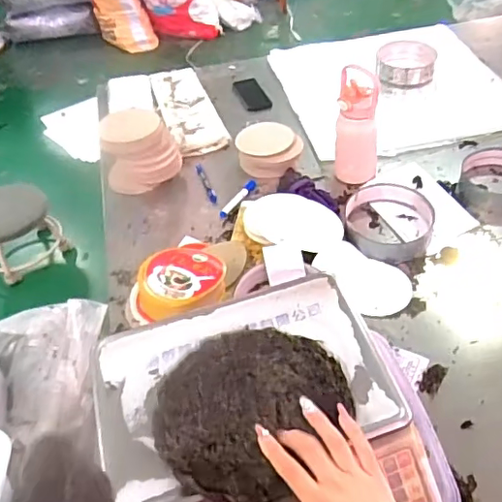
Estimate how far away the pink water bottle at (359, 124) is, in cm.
122.3
